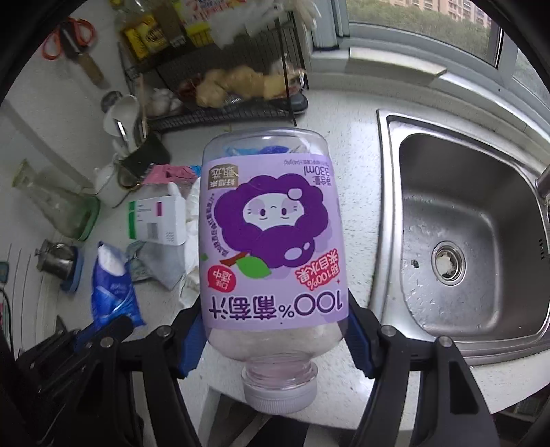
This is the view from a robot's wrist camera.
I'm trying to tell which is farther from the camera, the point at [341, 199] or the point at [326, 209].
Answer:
point at [341, 199]
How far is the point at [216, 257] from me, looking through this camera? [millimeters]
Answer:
82
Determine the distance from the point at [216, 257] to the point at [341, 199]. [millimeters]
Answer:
207
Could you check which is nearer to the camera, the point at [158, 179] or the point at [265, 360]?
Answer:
point at [265, 360]
